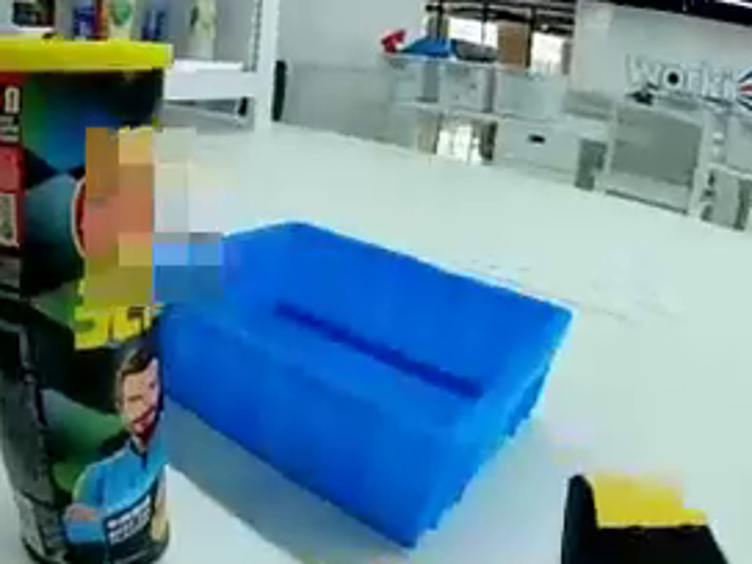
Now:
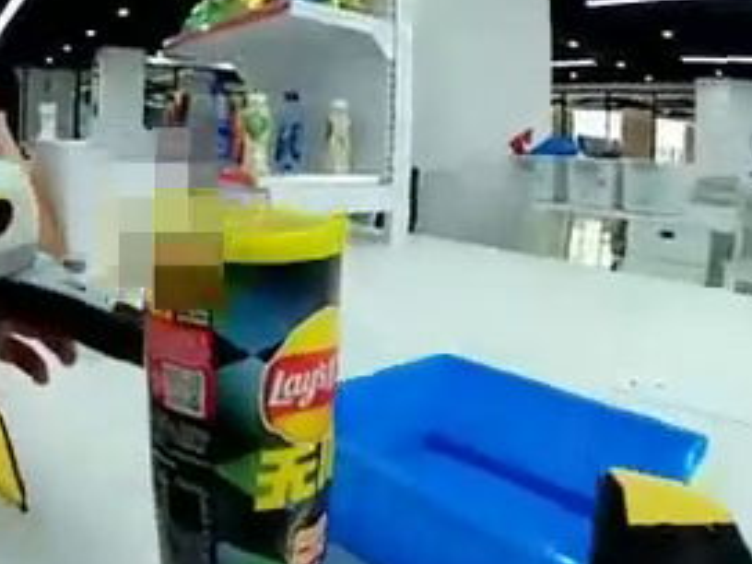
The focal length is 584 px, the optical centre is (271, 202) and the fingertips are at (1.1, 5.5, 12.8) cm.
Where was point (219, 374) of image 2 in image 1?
[29, 195]
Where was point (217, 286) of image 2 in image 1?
[26, 98]
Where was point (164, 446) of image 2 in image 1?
out of view
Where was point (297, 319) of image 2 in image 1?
[110, 131]
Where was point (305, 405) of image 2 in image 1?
[122, 230]
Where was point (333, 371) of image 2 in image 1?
[152, 197]
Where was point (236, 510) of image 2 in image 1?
[56, 348]
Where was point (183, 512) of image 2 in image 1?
[7, 361]
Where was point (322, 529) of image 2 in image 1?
[154, 375]
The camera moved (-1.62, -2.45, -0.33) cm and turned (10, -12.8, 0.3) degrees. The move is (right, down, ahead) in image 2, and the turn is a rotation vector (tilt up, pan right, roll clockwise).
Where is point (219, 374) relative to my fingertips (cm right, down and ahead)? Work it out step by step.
Same point in image 1: (29, 195)
Lens distortion: too large to triangulate
Depth by eye ≈ 16.2 cm
Right of the camera ≈ -1.5 cm
Down from the camera ≈ 5.0 cm
Offset = (right, down, depth) - fingertips = (-1.5, 5.0, 16.2) - (1.1, 5.5, 12.8) = (-2.6, -0.5, 3.4) cm
Would closing now pinch that exact spot? no
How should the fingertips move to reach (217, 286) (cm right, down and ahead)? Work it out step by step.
Same point in image 1: (26, 98)
Lens distortion: too large to triangulate
Depth by eye ≈ 16.0 cm
Right of the camera = (x - centre x) · depth / focal length = (217 - 271) · 16.0 / 584 = -1.5 cm
Down from the camera = (y - centre y) · depth / focal length = (286 - 202) · 16.0 / 584 = 2.3 cm
Offset = (right, down, depth) - fingertips = (-1.5, 2.3, 16.0) - (1.1, 5.5, 12.8) = (-2.6, -3.2, 3.2) cm
Would closing now pinch that exact spot? no
